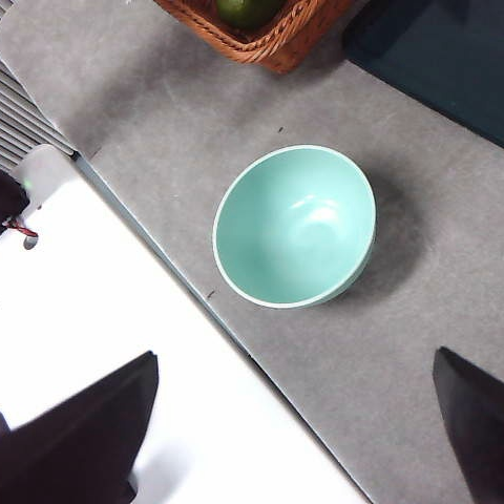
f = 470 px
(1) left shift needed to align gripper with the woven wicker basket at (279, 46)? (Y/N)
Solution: Y
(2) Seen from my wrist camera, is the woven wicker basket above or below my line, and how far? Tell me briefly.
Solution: Just 87 mm up.
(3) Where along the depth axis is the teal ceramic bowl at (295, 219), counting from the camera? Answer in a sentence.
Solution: It's roughly 381 mm from the lens.
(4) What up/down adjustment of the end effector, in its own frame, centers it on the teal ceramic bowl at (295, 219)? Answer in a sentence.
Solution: The gripper should go 43 mm down.
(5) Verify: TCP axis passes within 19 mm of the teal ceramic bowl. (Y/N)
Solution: N
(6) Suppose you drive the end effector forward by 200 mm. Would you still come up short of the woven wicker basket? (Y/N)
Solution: Y
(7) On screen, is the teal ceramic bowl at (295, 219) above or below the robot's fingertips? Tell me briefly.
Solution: The teal ceramic bowl at (295, 219) appears above the robot's fingertips in the photo.
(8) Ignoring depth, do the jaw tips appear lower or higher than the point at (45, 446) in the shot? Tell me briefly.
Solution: In the shot, the jaw tips appear higher than the point at (45, 446).
